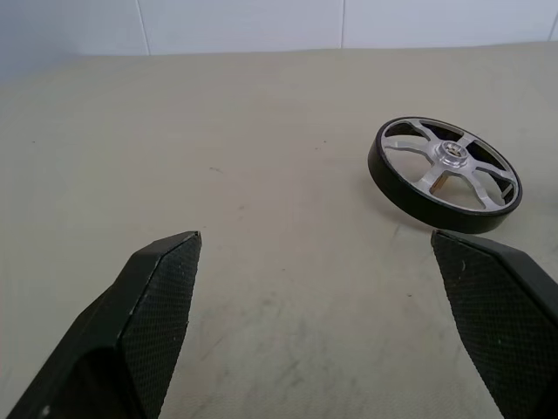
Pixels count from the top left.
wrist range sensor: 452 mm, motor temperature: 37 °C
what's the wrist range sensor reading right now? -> it reads 452 mm
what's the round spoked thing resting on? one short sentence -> it's resting on a beige, slightly scuffed surface.
For my depth test, please say which of the spot seen at [445, 174] and the surface at [132, 333] is the farther object. -> spot seen at [445, 174]
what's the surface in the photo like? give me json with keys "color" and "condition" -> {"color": "beige", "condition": "scuffed"}
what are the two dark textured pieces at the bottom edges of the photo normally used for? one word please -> gripping
